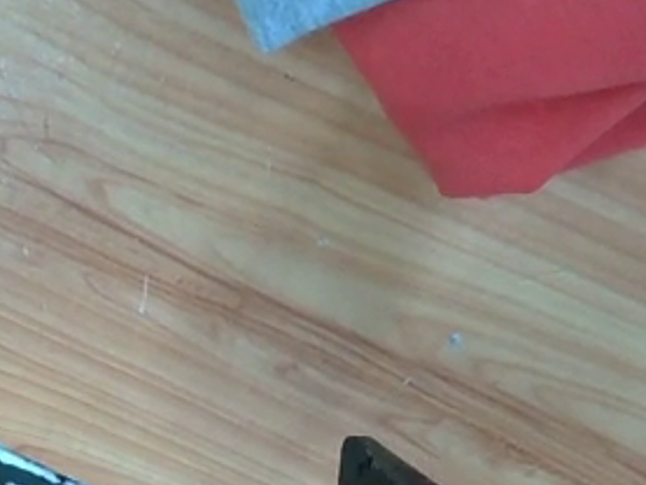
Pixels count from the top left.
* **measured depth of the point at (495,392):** 8.7 in
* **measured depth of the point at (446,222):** 8.2 in
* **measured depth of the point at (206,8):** 7.7 in
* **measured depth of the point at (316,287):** 8.4 in
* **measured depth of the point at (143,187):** 8.1 in
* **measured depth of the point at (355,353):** 8.5 in
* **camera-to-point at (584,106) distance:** 6.9 in
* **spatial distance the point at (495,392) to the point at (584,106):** 2.9 in
